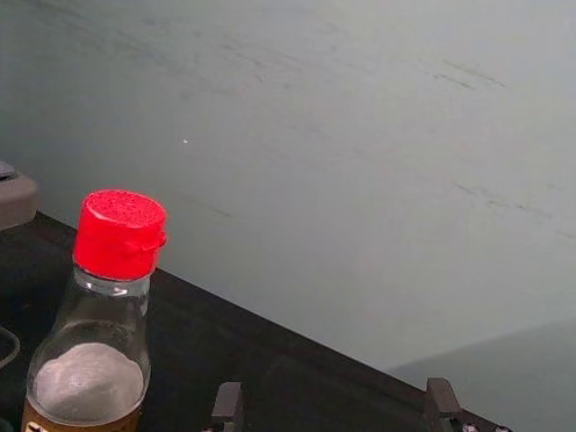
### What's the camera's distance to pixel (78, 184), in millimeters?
818 mm, roughly.

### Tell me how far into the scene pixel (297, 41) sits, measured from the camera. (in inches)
Maybe 25.6 in.

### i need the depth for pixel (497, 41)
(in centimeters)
Around 58.0 cm.

